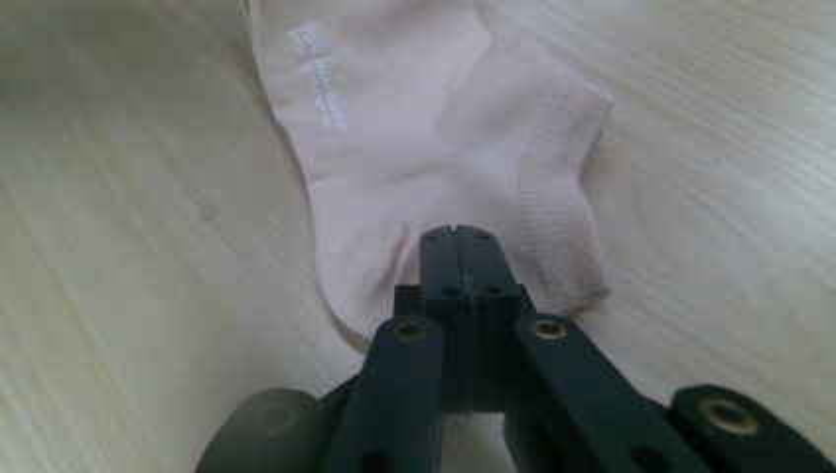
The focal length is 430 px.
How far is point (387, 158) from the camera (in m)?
0.124
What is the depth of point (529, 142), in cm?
11.1
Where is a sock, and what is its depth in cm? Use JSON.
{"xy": [395, 127], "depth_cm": 13.3}
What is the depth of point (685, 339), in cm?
11.0
